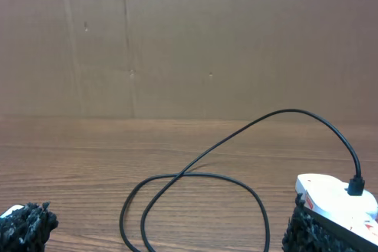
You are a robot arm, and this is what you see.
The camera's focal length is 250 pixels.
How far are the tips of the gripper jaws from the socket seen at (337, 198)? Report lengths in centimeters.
Around 27.5 cm.
